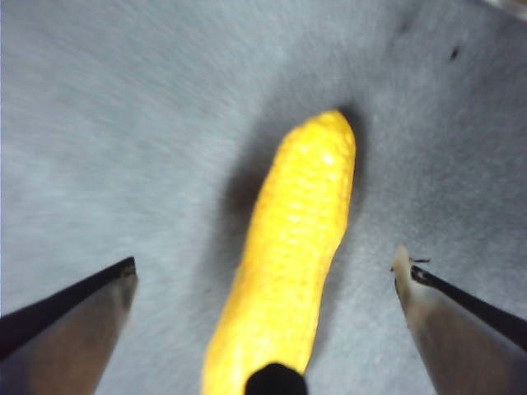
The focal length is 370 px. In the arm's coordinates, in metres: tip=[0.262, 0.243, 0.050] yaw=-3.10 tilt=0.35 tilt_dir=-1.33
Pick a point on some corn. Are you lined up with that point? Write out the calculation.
Corn: pixel (292, 248)
Spot straight below the gripper: (271, 263)
Offset right in the image: about 0.008 m
Offset up in the image: about 0.007 m
Image right, in the arm's axes = (cos(yaw), sin(yaw)) = (cos(-3.10), sin(-3.10)) = (-0.999, -0.042)
Image up, in the arm's axes = (-sin(yaw), cos(yaw)) = (0.042, -0.999)
Move = offset right * image right + offset up * image up = 0.008 * (-0.999, -0.042) + 0.007 * (0.042, -0.999) = (-0.008, -0.007) m
Target = tip + move = (0.262, 0.243) + (-0.008, -0.007) = (0.254, 0.236) m
Length of the move = sqrt((-0.008)^2 + (-0.007)^2) = 0.011 m
Lined up (within 0.02 m)? 0.011 < 0.02, so yes
